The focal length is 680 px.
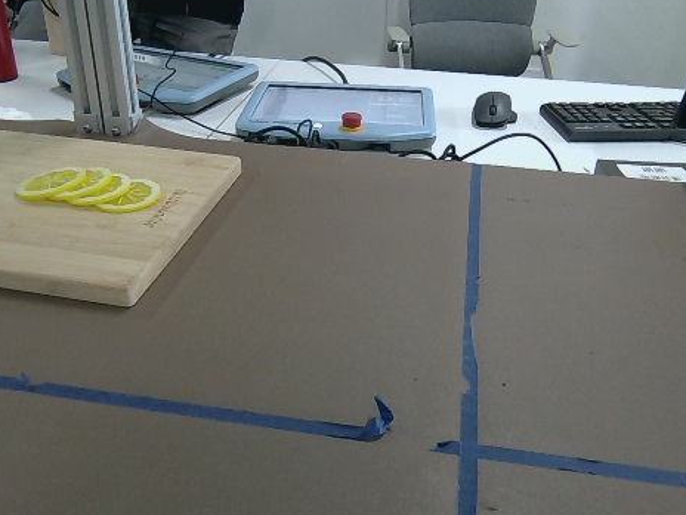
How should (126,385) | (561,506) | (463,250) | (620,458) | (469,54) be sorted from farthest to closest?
(469,54) > (463,250) > (126,385) > (620,458) > (561,506)

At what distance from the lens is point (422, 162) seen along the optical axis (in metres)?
0.72

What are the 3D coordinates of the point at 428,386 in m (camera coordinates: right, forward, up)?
(0.053, 0.425, -0.080)

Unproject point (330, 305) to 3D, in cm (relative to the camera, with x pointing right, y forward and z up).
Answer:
(-0.9, 49.5, -3.5)

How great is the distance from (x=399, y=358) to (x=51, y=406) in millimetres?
213

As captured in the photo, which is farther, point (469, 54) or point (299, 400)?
point (469, 54)

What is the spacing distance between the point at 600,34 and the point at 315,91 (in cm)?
167.9

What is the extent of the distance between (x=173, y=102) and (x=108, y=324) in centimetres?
68.4

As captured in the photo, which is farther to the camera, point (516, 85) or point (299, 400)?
point (516, 85)

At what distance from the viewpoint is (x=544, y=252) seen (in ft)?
1.86

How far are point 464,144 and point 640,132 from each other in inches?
11.03

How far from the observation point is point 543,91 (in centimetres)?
126.4

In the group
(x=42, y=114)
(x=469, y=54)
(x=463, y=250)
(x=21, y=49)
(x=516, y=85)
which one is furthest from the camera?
(x=469, y=54)

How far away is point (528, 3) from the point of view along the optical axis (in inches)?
87.73

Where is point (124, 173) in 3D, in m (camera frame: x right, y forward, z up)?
(-0.201, 0.632, 0.077)

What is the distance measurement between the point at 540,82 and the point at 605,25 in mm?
1308

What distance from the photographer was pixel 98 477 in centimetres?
36.1

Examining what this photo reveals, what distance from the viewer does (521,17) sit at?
88.53 inches

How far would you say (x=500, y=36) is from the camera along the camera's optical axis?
2.23 meters

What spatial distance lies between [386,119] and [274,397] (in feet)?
2.27

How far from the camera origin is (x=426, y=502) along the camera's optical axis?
0.35 m

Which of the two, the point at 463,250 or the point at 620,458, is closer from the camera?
the point at 620,458

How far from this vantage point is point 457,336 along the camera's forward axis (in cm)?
46.9
